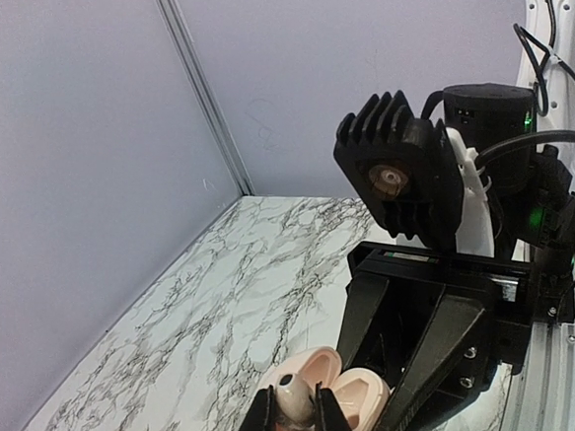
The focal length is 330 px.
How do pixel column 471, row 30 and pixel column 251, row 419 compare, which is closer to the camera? pixel column 251, row 419
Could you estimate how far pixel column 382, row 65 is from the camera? 56.5 cm
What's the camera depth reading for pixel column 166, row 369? 48.3 cm
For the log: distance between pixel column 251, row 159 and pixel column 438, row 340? 83.3 cm
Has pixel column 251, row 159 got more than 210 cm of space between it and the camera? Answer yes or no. no
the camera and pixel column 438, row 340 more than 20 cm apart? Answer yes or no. no
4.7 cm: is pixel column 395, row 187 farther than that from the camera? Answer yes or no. yes
